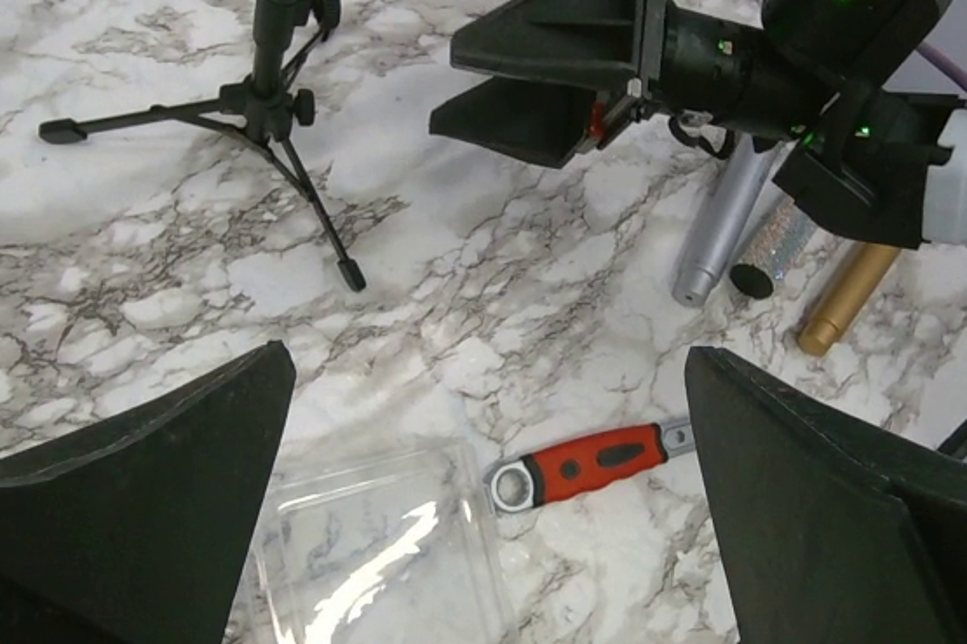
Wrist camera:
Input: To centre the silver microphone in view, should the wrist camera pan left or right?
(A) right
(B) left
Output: A
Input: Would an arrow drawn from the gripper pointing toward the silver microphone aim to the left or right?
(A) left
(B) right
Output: B
